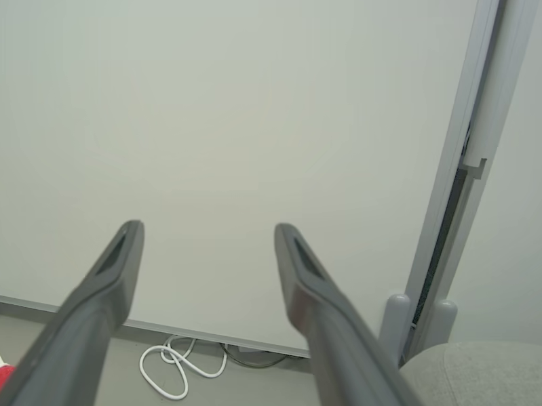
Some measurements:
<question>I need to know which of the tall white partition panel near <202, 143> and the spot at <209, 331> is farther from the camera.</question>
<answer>spot at <209, 331></answer>
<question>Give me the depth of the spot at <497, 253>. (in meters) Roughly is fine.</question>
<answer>0.63</answer>
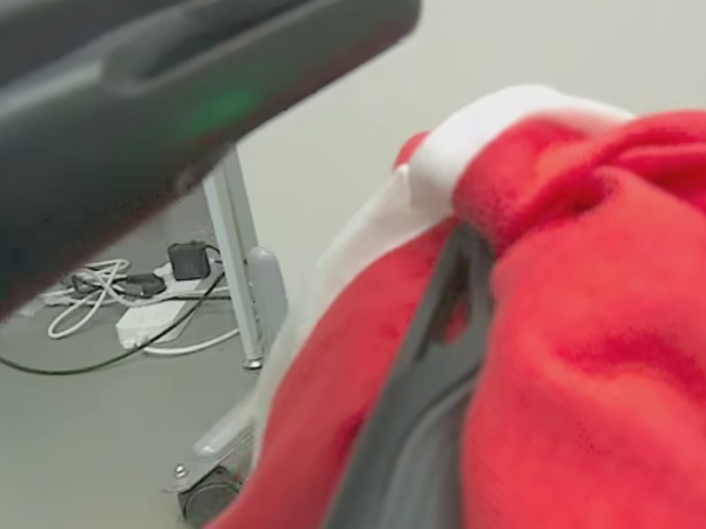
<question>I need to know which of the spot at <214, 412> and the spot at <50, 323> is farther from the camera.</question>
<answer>spot at <50, 323></answer>
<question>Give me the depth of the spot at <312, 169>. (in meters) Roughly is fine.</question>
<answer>0.85</answer>
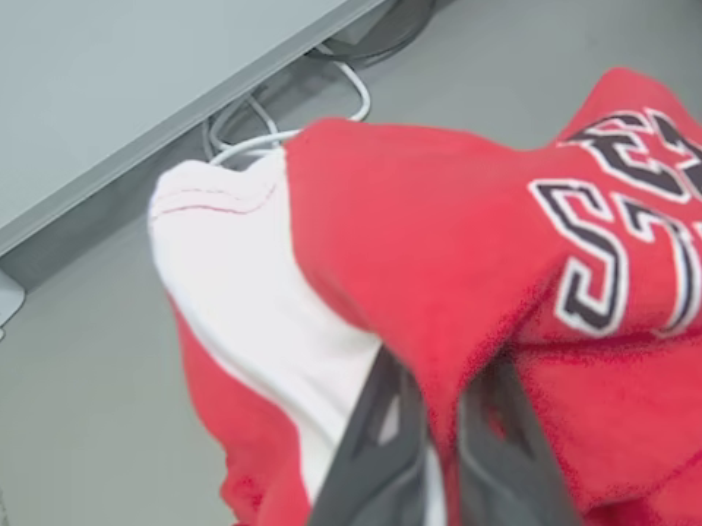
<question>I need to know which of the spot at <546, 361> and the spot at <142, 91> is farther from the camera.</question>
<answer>spot at <142, 91></answer>
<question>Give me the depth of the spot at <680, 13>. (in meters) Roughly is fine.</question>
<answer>0.61</answer>
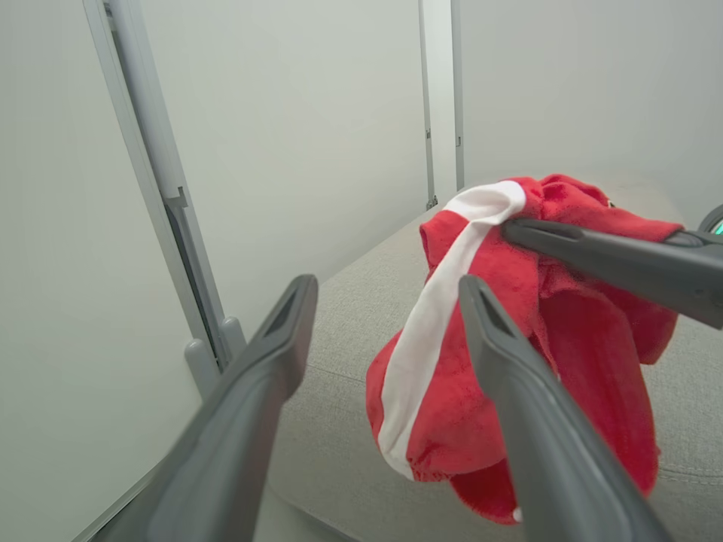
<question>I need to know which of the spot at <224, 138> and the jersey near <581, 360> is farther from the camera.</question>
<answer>spot at <224, 138></answer>
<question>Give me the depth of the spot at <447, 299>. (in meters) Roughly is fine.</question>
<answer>0.14</answer>
